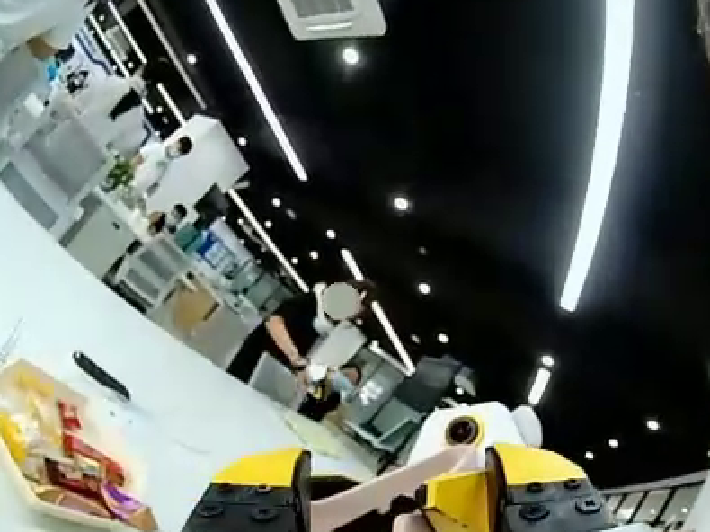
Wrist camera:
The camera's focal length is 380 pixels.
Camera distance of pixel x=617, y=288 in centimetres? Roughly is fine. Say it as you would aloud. Two hundred fifty-two centimetres
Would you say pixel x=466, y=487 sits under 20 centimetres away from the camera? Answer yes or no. Yes
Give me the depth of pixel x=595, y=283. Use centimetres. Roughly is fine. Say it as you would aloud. Two hundred sixty-seven centimetres
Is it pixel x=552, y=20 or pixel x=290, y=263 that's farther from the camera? Pixel x=290, y=263
